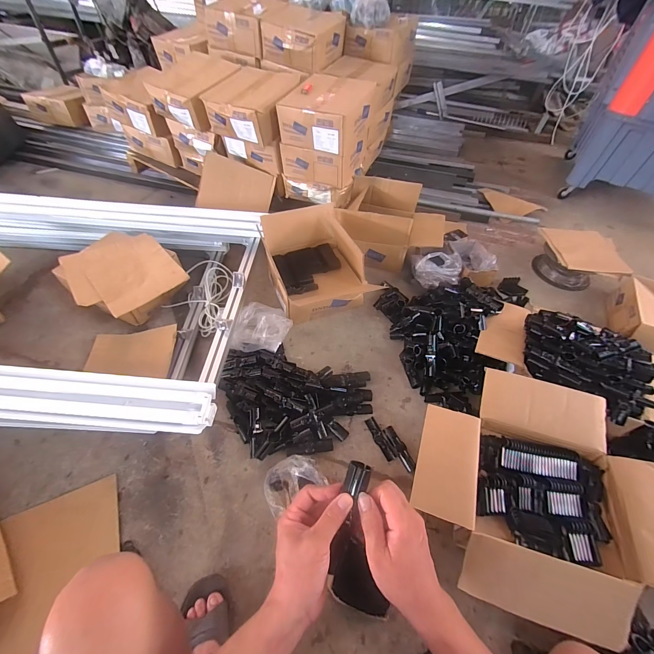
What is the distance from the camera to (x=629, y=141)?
5.411ft

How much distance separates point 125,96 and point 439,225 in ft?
5.106

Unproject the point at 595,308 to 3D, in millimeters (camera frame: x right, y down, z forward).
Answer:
(1115, -80, 1266)

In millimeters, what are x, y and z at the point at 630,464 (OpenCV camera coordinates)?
(700, 318, 708)

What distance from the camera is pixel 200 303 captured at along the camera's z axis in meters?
1.118

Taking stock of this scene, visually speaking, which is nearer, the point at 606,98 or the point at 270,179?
the point at 270,179

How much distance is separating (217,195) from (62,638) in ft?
4.477

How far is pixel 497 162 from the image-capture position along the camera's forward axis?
2219 millimetres

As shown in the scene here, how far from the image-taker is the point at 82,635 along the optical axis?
324 mm

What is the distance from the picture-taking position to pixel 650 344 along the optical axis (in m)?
1.060

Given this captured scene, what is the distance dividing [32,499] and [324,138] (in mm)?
1403

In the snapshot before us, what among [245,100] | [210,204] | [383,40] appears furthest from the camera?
[383,40]

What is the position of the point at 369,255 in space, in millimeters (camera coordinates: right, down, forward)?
(178, -305, 1284)

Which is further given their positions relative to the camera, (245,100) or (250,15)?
(250,15)

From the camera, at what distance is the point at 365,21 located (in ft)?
4.707

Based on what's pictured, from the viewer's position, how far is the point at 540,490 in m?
0.727

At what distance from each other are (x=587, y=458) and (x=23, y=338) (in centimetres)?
177.0

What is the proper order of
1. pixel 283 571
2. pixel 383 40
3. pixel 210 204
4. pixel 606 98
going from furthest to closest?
pixel 606 98, pixel 383 40, pixel 210 204, pixel 283 571

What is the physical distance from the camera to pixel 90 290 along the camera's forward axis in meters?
1.016

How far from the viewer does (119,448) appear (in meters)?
0.857

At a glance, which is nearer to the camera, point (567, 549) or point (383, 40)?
point (567, 549)

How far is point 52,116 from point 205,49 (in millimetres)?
1180

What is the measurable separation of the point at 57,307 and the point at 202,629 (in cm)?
114.0
